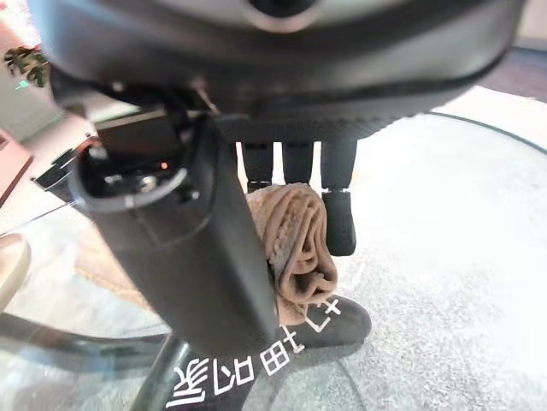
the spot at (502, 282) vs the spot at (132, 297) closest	the spot at (132, 297)
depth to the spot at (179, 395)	157 mm
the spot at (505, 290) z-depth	434 mm
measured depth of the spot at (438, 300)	461 mm
